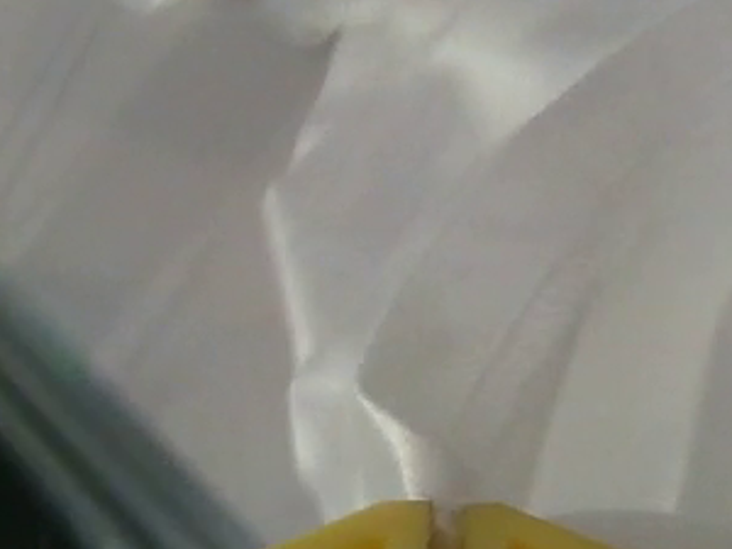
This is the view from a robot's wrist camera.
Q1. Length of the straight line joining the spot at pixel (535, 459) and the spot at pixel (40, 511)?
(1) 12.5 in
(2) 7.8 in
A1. 2

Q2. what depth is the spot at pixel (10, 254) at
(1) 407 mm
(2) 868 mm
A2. 1

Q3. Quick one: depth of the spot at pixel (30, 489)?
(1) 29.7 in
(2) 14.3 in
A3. 2

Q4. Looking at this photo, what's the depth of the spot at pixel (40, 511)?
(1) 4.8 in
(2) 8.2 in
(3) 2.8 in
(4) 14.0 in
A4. 4

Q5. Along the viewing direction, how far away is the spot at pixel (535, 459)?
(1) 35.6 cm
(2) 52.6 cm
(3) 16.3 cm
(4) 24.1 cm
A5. 4

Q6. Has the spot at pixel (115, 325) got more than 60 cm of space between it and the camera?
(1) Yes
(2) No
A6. 2

